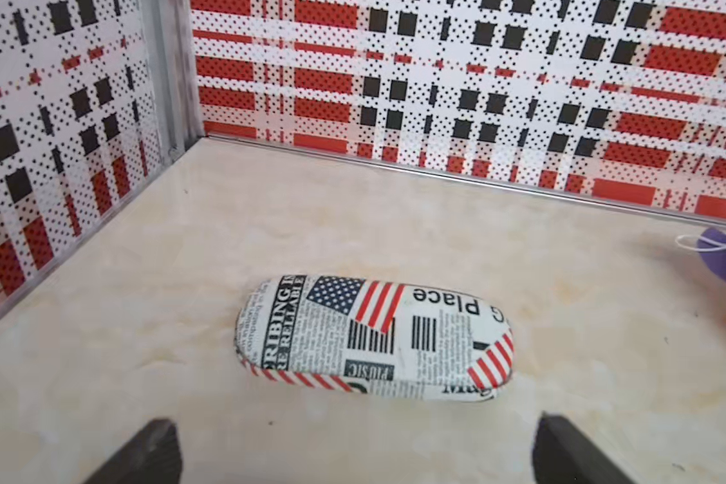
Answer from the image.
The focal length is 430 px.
gripper lateral delta to the oblong newspaper-print case at [372, 340] ... right 10 millimeters
distance from camera to the oblong newspaper-print case at [372, 340] ... 245 millimeters
